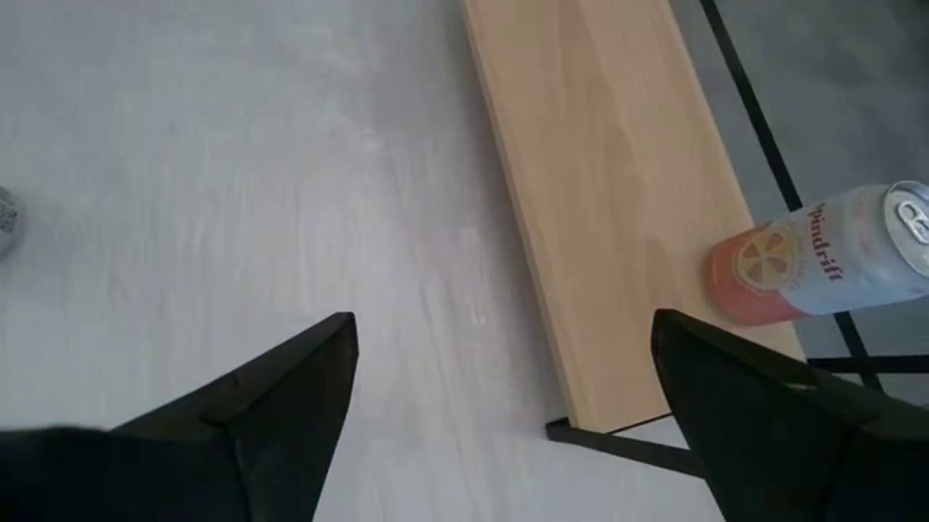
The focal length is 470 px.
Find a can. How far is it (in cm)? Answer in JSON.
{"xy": [833, 260], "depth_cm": 24.8}
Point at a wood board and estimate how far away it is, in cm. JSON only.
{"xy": [627, 195], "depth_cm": 34.7}
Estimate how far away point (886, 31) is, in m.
1.90
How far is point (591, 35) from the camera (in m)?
0.38
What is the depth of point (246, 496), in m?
0.06
